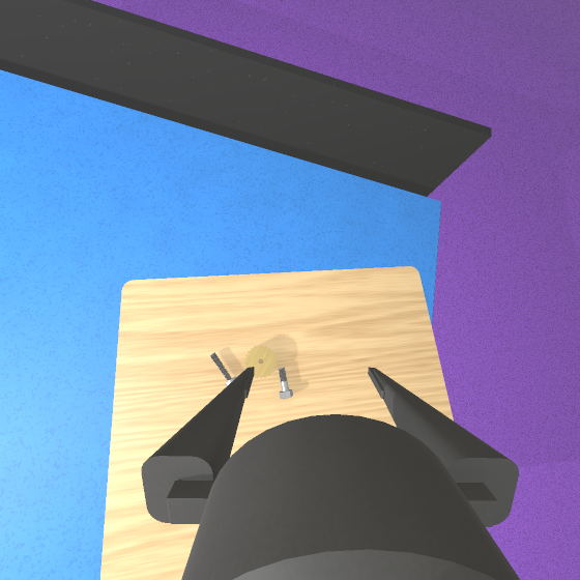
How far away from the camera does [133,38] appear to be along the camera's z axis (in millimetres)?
444

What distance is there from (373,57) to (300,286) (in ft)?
8.160

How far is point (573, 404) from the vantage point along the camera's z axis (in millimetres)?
1434

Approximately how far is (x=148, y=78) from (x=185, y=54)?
118 millimetres

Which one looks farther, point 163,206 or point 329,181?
point 329,181

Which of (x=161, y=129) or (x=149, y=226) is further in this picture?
(x=161, y=129)

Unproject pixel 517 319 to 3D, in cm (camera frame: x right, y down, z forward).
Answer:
(141.1, 18.3, 153.1)

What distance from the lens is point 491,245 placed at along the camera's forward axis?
5.408 ft

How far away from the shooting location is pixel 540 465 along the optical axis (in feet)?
4.337

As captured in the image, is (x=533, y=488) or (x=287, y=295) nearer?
(x=287, y=295)

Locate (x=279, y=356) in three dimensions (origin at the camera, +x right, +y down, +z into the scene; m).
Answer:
(-0.018, 0.112, 0.415)

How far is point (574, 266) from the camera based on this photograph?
1.690 metres

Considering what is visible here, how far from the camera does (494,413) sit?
136.3 cm

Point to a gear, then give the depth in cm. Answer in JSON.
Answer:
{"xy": [261, 354], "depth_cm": 39.1}

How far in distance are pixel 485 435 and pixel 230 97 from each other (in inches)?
72.93

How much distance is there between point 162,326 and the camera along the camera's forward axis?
0.404 metres

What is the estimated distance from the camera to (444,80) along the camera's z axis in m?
2.011

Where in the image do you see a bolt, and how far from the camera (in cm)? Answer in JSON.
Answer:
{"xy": [284, 385], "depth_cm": 39.0}

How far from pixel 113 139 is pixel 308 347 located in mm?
546
